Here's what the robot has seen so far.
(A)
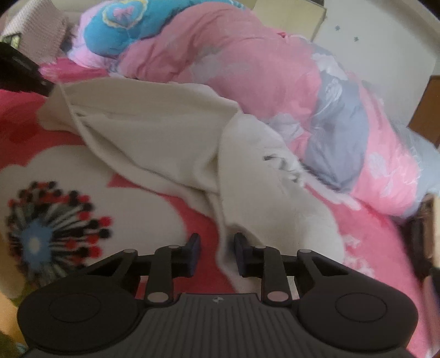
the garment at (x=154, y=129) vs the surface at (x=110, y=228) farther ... the garment at (x=154, y=129)
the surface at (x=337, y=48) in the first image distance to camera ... 1723mm
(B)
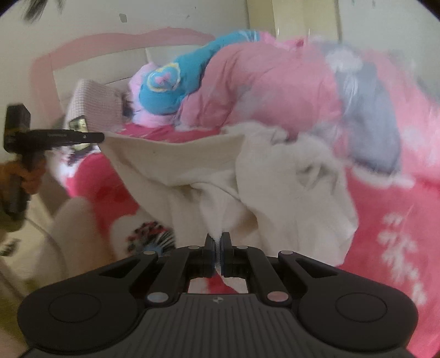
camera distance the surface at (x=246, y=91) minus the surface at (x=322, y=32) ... -958mm
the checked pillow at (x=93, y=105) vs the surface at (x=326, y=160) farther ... the checked pillow at (x=93, y=105)
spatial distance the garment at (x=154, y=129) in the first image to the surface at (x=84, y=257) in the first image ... 135mm
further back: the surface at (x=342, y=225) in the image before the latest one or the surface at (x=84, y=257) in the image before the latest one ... the surface at (x=342, y=225) in the image before the latest one
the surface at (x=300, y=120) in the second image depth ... 435mm
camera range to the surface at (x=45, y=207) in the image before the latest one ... 125mm
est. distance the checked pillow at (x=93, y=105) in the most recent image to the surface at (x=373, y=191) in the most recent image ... 981mm
